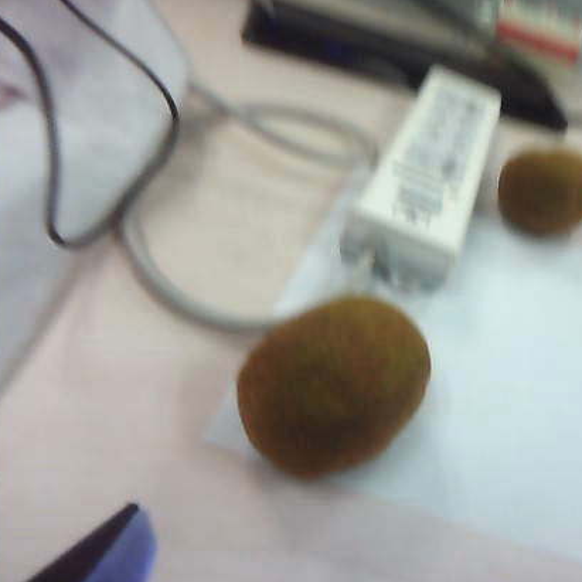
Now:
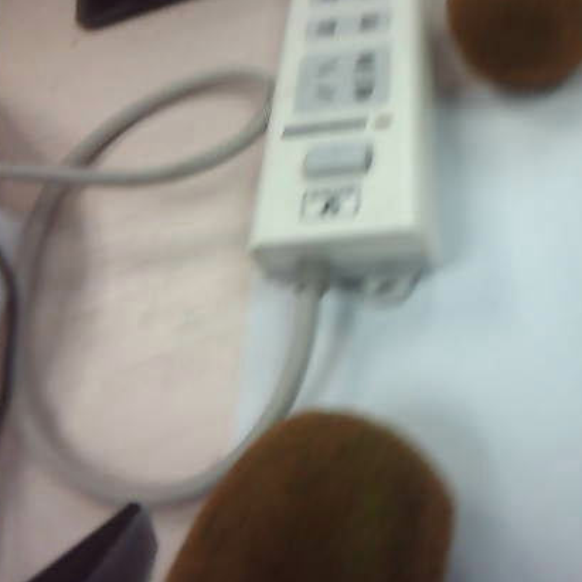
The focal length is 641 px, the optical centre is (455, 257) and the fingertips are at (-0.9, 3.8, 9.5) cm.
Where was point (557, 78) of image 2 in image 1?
[546, 234]
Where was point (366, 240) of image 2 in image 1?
[423, 245]
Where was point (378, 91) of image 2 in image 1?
[455, 180]
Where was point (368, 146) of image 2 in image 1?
[441, 203]
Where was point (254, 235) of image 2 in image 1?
[360, 205]
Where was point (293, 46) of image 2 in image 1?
[410, 130]
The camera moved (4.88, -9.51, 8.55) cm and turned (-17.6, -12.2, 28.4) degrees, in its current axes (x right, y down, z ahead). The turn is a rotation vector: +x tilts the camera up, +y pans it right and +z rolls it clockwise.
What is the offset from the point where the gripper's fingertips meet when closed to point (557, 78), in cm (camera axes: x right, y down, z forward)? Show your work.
In image 1: (546, 234)
Lens distortion: small
With the camera's turn undone = (546, 234) rotated by (17.6, 12.2, -28.4) degrees = (622, -55)
Shift in y = -55 - 78 = -133 px
Pixels from centre = -55 - 257 = -312 px
Depth = (focal length * move down - pixels from centre * move ahead) / shift = (641 * (-9.51) - (-312) * 8.55) / (-133) = (-6095.91 - (-2667.6)) / (-133) = -3428.31 / (-133) = 25.8 cm
Right of the camera = (x - centre x) * depth / focal length = (557 - 455) * 25.8 / 641 = 4.1 cm
Down from the camera = (y - centre y) * depth / focal length = (78 - 257) * 25.8 / 641 = -7.2 cm
From the fingertips = (right, down, depth) - fingertips = (4.1, -7.2, 25.8) - (-0.9, 3.8, 9.5) = (5.0, -11.0, 16.3) cm
Between the fingers? no
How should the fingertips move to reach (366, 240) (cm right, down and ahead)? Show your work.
In image 1: (423, 245)
Lens distortion: small
With the camera's turn undone = (423, 245) rotated by (17.6, 12.2, -28.4) degrees = (505, 30)
Shift in y = 30 - 240 = -210 px
Pixels from centre = 30 - 257 = -227 px
Depth = (focal length * move down - pixels from centre * move ahead) / shift = (641 * (-9.51) - (-227) * 8.55) / (-210) = (-6095.91 - (-1940.85)) / (-210) = -4155.06 / (-210) = 19.8 cm
Right of the camera = (x - centre x) * depth / focal length = (366 - 455) * 19.8 / 641 = -2.7 cm
Down from the camera = (y - centre y) * depth / focal length = (240 - 257) * 19.8 / 641 = -0.5 cm
From the fingertips = (right, down, depth) - fingertips = (-2.7, -0.5, 19.8) - (-0.9, 3.8, 9.5) = (-1.8, -4.3, 10.3) cm
Between the fingers? no
